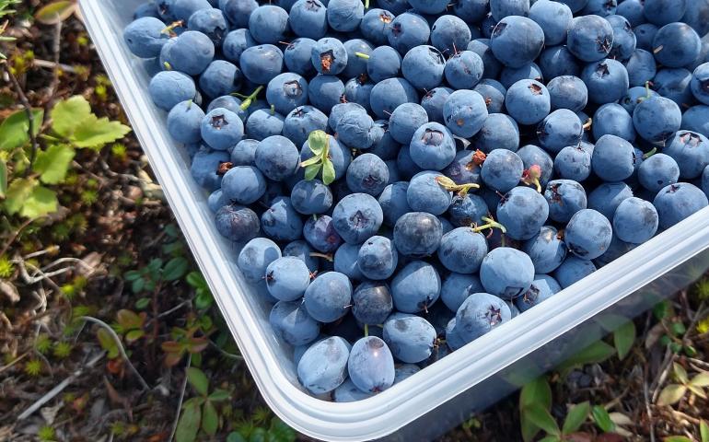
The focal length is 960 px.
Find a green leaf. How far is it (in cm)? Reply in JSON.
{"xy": [98, 132], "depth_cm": 24.7}
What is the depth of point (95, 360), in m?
0.248
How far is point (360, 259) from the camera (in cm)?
19.1
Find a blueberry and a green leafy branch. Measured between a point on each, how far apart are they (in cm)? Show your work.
Blueberry: at (324, 365), depth ~ 18.6 cm
Green leafy branch: at (319, 158), depth ~ 19.6 cm
Offset across the image ~ 4.0 cm
Depth offset = 19.6 - 18.6 = 1.0 cm
Distance = sqrt(offset across the image**2 + depth offset**2) = sqrt(4.0**2 + 1.0**2) = 4.1 cm
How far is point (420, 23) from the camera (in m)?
0.212
